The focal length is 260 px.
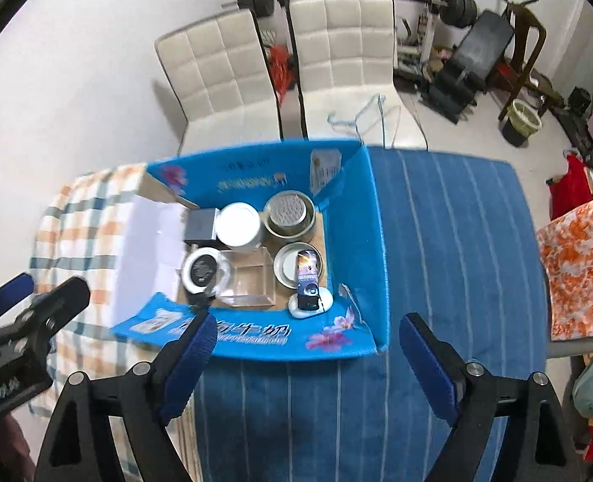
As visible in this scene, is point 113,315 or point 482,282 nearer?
point 113,315

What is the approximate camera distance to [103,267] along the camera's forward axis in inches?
16.36

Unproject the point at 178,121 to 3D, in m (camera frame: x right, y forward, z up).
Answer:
(-0.609, 1.115, 0.613)

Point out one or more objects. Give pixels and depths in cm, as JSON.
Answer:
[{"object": "blue striped cloth", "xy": [455, 253], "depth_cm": 33.8}, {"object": "shallow round tin", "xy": [290, 263], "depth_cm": 33.8}, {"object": "small dark printed pack", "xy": [308, 279], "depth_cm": 30.2}]

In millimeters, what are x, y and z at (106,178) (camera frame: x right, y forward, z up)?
(-467, 493, 155)

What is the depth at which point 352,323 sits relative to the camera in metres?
0.270

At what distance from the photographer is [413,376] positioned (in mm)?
288

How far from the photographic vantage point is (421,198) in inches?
14.83

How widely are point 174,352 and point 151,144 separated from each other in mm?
1160

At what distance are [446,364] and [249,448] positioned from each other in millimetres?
353

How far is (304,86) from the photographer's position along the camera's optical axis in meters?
0.894

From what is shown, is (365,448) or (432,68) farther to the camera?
(432,68)

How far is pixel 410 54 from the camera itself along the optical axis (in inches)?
58.15

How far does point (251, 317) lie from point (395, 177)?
31.2 cm

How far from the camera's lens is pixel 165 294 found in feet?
1.180

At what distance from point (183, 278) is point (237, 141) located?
67.6 cm

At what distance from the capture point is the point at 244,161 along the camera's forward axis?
1.098 ft

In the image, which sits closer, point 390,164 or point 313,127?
point 390,164
